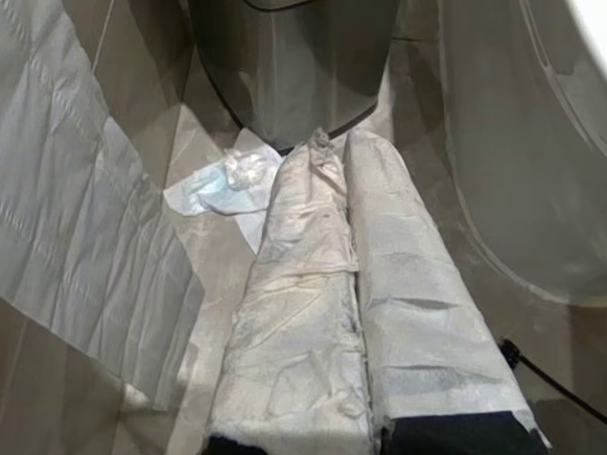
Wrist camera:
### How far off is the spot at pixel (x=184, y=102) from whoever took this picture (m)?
0.866 m

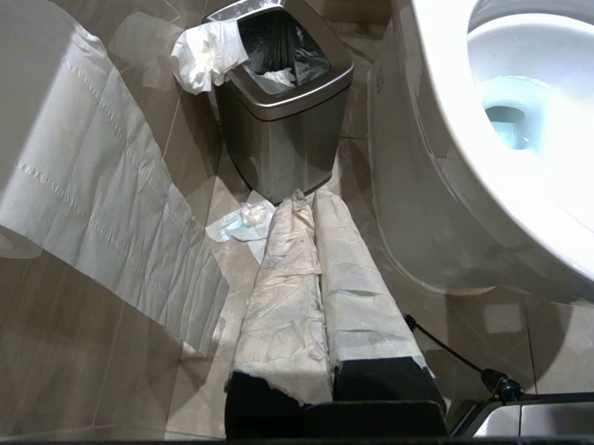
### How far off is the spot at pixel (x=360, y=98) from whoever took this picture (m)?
0.969 m

